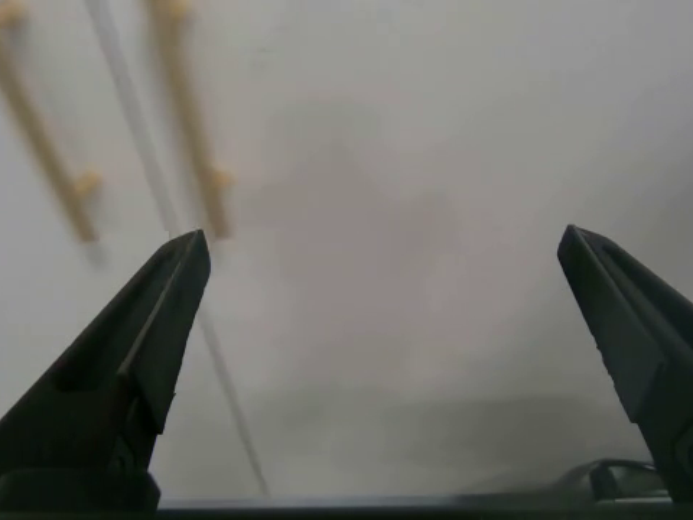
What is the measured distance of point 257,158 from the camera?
0.269 meters

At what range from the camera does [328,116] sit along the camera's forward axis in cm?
25.3

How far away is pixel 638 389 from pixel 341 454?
48.2 cm

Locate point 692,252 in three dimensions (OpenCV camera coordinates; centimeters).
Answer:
(24.9, -0.6, 32.6)

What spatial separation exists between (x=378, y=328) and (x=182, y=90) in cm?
22.6

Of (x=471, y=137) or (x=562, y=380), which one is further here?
(x=562, y=380)

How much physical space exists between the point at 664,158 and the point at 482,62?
0.135 m

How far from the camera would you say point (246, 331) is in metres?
0.375

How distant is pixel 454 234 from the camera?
31.1 centimetres

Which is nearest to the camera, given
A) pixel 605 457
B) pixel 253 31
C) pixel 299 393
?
pixel 253 31

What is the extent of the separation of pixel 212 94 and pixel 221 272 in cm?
13.0

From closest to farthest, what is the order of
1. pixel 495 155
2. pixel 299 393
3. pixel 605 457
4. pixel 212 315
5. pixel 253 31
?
pixel 253 31
pixel 495 155
pixel 212 315
pixel 299 393
pixel 605 457

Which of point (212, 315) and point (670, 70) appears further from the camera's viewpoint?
point (212, 315)

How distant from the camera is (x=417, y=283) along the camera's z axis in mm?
342

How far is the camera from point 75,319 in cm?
36.0

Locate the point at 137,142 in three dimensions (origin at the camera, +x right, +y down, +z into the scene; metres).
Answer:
(-0.116, -0.066, 0.260)

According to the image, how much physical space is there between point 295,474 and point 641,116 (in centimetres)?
51.5

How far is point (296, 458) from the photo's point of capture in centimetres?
53.5

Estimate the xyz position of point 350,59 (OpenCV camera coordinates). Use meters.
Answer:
(0.002, -0.100, 0.232)

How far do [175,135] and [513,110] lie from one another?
18.6 centimetres

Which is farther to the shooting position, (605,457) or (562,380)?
(605,457)

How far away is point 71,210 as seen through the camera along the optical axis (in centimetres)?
29.1

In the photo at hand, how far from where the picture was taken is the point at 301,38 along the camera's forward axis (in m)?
0.225
